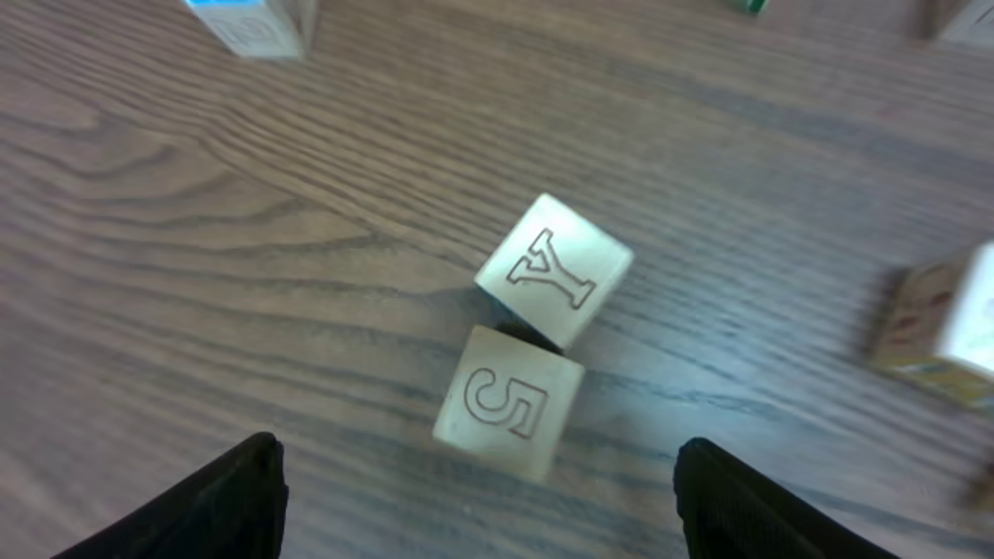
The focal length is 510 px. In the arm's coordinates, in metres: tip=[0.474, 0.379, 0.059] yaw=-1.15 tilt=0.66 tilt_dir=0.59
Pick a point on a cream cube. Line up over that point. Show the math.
Cream cube: at (516, 382)
Spot straight below the gripper: (507, 445)
Offset right in the picture ≈ 0.002 m
Offset up in the picture ≈ 0.015 m
Picture right, in the arm's axes = (cos(yaw), sin(yaw)) = (cos(-1.15), sin(-1.15)) = (0.408, -0.913)
Picture up, in the arm's axes = (-sin(yaw), cos(yaw)) = (0.913, 0.408)
Move = offset right * picture right + offset up * picture up = 0.002 * (0.408, -0.913) + 0.015 * (0.913, 0.408) = (0.015, 0.004) m
New position = tip + move = (0.474, 0.379) + (0.015, 0.004) = (0.489, 0.383) m
Distance to move = sqrt(0.015^2 + 0.004^2) = 0.016 m
Lined up already (within 0.02 m)? 0.016 < 0.02, so yes
